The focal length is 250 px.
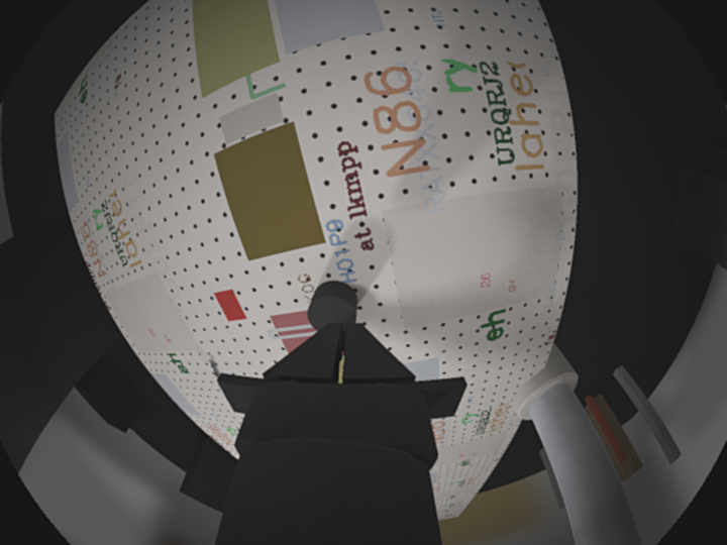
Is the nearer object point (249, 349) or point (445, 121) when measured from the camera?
point (445, 121)

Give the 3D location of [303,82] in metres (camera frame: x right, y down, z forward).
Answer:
(-0.035, -0.111, 0.113)

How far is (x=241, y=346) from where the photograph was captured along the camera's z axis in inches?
7.92

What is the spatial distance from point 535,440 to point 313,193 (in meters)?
2.865

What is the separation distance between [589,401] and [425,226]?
2.528 metres

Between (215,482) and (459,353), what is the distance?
2541 mm

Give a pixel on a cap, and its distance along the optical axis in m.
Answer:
(332,305), 0.153 m

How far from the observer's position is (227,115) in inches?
4.71

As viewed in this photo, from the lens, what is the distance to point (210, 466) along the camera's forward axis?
1.401 meters

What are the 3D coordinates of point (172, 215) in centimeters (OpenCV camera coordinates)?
(-14.7, -4.4, 14.8)

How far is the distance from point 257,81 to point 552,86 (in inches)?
7.70

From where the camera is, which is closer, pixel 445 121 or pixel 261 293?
pixel 445 121

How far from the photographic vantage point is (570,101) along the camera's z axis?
543mm

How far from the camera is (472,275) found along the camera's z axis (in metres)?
0.165

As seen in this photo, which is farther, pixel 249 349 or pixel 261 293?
pixel 249 349

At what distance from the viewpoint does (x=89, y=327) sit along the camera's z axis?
62.2 cm

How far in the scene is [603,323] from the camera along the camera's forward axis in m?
0.993

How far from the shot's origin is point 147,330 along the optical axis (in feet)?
0.668
